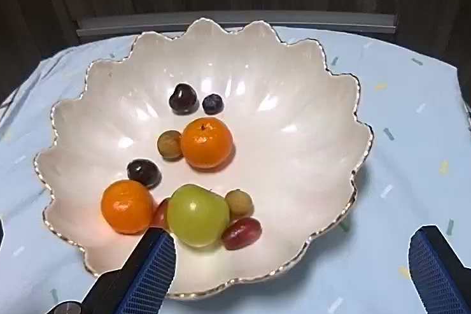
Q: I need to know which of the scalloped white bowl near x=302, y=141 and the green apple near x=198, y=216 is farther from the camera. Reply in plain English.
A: Comparing the green apple near x=198, y=216 and the scalloped white bowl near x=302, y=141, the more distant object is the scalloped white bowl.
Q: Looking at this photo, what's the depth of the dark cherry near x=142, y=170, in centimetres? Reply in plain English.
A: From the lens, the dark cherry near x=142, y=170 is about 32.9 cm away.
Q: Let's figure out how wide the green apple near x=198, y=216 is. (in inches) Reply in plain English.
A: The width of the green apple near x=198, y=216 is 1.8 in.
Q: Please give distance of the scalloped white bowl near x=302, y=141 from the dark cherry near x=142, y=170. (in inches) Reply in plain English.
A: Going straight from the scalloped white bowl near x=302, y=141 to the dark cherry near x=142, y=170 covers 5.9 in.
